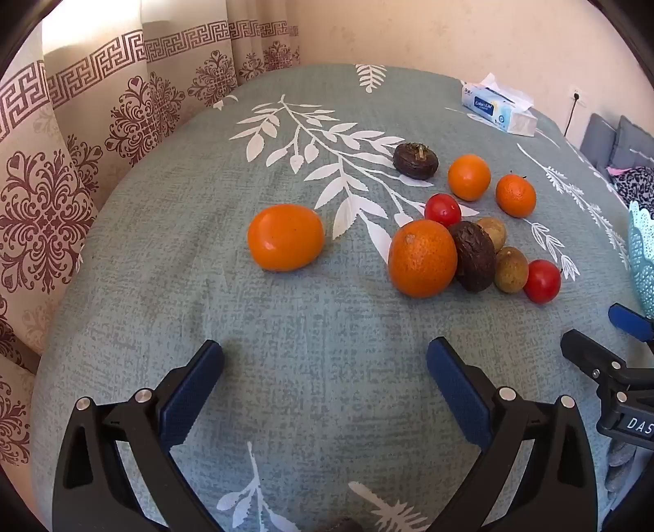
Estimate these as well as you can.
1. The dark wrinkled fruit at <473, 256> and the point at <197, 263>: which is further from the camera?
the point at <197, 263>
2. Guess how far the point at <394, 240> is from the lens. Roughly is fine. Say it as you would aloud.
twelve centimetres
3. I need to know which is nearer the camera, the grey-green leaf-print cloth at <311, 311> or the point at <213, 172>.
the grey-green leaf-print cloth at <311, 311>
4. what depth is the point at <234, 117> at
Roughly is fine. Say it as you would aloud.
twenty-seven centimetres
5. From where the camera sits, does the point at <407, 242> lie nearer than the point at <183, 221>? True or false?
true
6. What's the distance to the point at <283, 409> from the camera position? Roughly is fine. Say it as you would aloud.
ten centimetres
